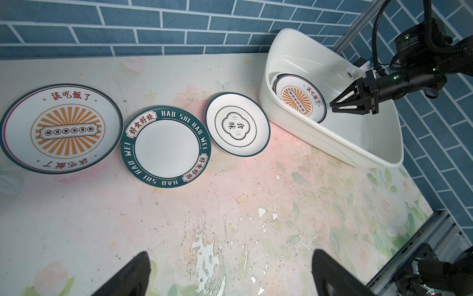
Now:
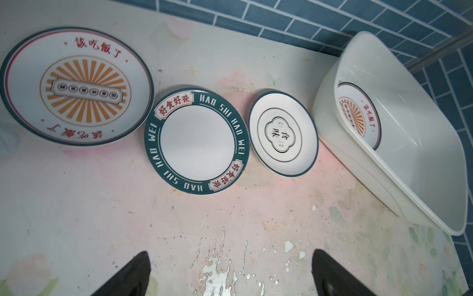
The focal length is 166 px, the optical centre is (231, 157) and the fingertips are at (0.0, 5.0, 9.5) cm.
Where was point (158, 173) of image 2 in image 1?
[139, 178]
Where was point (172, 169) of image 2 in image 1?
[149, 173]
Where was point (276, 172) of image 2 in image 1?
[238, 155]
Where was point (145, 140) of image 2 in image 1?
[123, 156]
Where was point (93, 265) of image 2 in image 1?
[100, 261]
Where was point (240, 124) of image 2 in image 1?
[199, 125]
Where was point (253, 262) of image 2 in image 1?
[234, 231]
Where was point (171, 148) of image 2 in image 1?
[145, 157]
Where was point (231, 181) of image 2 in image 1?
[200, 171]
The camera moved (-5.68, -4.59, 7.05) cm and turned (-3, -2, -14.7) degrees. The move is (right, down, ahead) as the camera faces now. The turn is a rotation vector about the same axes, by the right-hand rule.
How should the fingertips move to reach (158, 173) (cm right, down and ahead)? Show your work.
Match in image 1: (139, 178)
Lens distortion: small
Corrected for the turn = (139, 178) rotated by (3, 2, 14.7) degrees = (145, 146)
Parallax in y = 146 - 173 = -27 px
Pixels from centre = 146 - 157 = -11 px
Depth = (focal length * move down - pixels from centre * move ahead) / parallax = (166 * (-4.59) - (-11) * 7.05) / (-27) = (-761.94 - (-77.55)) / (-27) = -684.39 / (-27) = 25.3 cm
Right of the camera ≈ -11.1 cm
Down from the camera ≈ 2.2 cm
Offset = (right, down, depth) - fingertips = (-11.1, 2.2, 25.3) - (0.0, 5.0, 9.5) = (-11.1, -2.8, 15.8) cm
Would the fingertips close on that exact spot? no
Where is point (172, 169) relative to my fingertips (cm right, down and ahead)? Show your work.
Match in image 1: (149, 173)
Lens distortion: small
Corrected for the turn = (149, 173) rotated by (3, 2, 14.7) degrees = (156, 144)
Parallax in y = 144 - 169 = -25 px
Pixels from centre = 144 - 157 = -13 px
Depth = (focal length * move down - pixels from centre * move ahead) / parallax = (166 * (-4.59) - (-13) * 7.05) / (-25) = (-761.94 - (-91.65)) / (-25) = -670.29 / (-25) = 26.8 cm
Right of the camera ≈ -9.5 cm
Down from the camera ≈ 1.7 cm
Offset = (right, down, depth) - fingertips = (-9.5, 1.7, 26.8) - (0.0, 5.0, 9.5) = (-9.5, -3.3, 17.3) cm
Would the fingertips close on that exact spot? no
